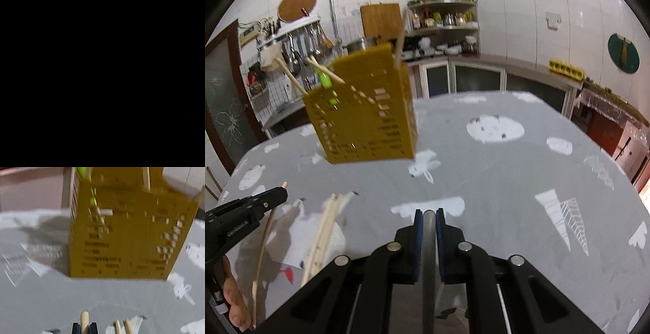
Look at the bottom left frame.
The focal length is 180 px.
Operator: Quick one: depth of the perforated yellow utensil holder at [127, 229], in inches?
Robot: 8.3 inches or so.
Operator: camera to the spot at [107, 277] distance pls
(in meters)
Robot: Roughly 0.248 meters from the viewpoint.
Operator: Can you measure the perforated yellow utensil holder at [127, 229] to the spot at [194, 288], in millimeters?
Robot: approx 159 millimeters
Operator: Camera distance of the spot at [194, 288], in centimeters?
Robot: About 26.9 centimeters.
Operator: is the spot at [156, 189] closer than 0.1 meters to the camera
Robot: no
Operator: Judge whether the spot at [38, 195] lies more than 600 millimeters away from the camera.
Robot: yes
